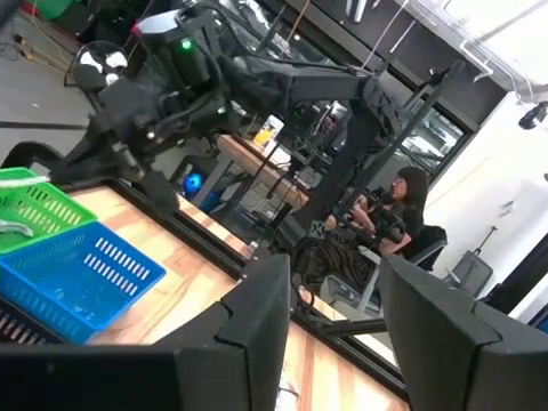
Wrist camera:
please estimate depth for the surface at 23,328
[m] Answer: 0.32 m.
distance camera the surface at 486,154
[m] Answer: 3.59 m.
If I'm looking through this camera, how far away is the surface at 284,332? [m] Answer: 0.09 m.
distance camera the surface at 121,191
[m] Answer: 0.72 m.
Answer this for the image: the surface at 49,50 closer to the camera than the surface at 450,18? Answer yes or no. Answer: No.
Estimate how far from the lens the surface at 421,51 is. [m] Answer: 3.68 m.
